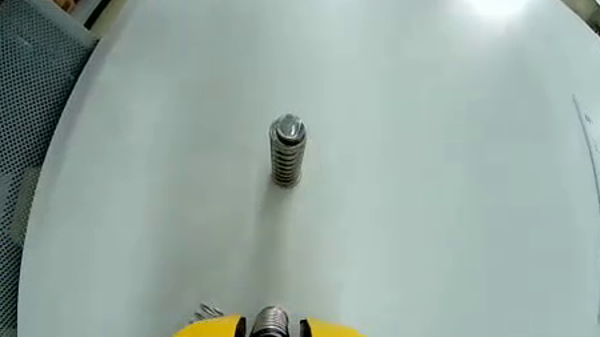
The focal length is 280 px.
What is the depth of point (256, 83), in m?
0.19
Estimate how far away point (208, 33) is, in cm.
20.5
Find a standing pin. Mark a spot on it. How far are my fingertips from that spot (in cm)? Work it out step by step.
Where the fingertips would meet: pixel (272, 313), depth ≈ 12.5 cm
Standing pin: pixel (288, 149), depth ≈ 11.5 cm
Ahead = object depth − fingertip depth = 11.5 − 12.5 = -1.0 cm
Right of the fingertips ≈ 0.6 cm
Down from the fingertips ≈ -7.6 cm
Distance = √(ahead² + right² + down²) = √((-1.0)² + 0.6² + (-7.6)²) = 7.7 cm
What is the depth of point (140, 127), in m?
0.18
